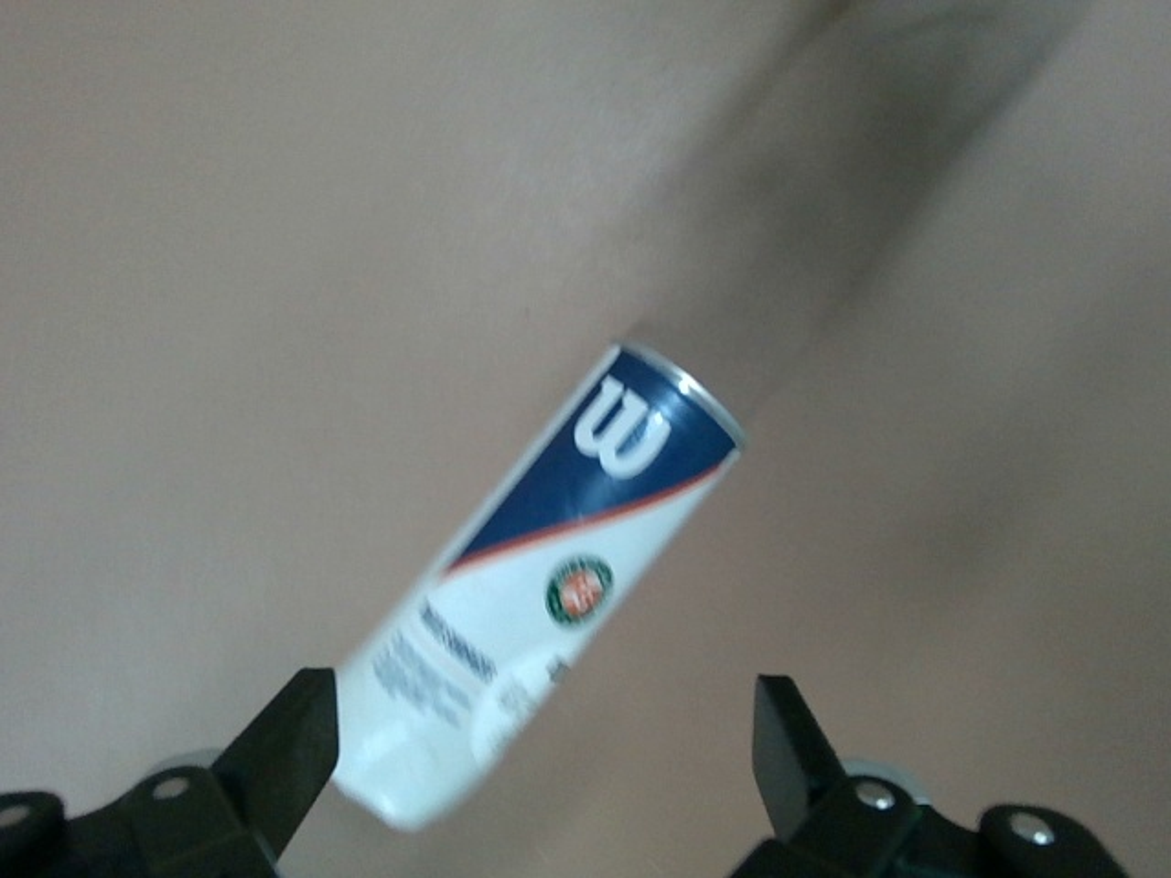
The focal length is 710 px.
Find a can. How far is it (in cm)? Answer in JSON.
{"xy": [478, 644], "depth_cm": 27.3}
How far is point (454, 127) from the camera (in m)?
0.33
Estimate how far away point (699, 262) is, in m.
0.35
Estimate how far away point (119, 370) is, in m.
0.32
